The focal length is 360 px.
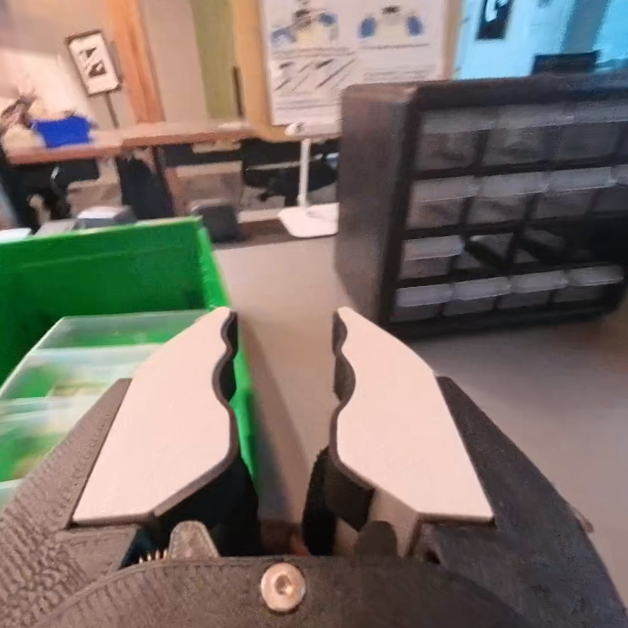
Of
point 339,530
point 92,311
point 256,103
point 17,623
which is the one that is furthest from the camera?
point 256,103

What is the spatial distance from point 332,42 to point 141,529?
0.666 m

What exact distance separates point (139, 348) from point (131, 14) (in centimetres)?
273.3

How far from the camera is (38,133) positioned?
166.3cm

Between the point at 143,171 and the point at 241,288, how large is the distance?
195.1 cm

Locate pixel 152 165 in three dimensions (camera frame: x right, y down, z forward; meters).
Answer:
(-0.912, -0.820, 2.020)

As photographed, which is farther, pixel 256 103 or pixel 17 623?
pixel 256 103

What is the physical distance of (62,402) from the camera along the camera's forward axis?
9.39 inches

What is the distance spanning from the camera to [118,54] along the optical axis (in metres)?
2.285

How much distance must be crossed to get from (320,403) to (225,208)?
1.358 feet

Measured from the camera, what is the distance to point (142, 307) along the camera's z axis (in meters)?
0.401

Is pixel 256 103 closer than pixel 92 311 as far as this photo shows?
No

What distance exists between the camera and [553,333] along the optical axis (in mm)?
388

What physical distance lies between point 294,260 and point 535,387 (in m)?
0.344

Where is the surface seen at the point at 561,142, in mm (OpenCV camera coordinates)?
(189, -130, 305)

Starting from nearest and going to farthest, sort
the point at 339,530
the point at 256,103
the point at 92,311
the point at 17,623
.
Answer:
the point at 17,623 < the point at 339,530 < the point at 92,311 < the point at 256,103

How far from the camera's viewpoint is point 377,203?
1.041 ft

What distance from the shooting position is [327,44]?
1.842 ft

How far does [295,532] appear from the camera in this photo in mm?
202

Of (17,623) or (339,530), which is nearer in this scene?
(17,623)

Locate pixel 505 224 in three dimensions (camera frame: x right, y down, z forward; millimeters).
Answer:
(163, -75, 331)

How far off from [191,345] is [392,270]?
245 millimetres

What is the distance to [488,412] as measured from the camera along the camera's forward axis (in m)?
0.294
